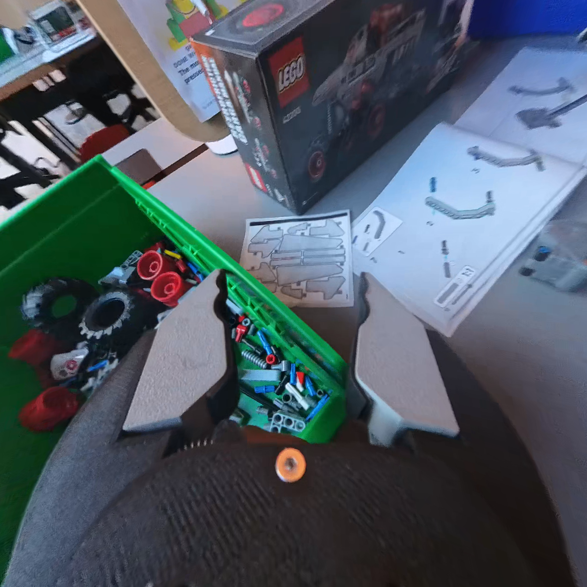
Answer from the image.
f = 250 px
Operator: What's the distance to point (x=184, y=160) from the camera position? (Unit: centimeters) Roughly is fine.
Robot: I'd estimate 38 centimeters.
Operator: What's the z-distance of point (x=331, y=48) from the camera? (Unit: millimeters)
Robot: About 179 millimeters from the camera.
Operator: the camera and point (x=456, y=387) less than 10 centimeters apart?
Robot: yes
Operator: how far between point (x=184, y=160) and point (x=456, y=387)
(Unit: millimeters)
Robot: The distance is about 442 millimeters.
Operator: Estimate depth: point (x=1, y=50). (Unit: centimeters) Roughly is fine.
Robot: Close to 110 centimeters.
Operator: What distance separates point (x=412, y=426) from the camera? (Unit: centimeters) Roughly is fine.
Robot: 6 centimeters from the camera.
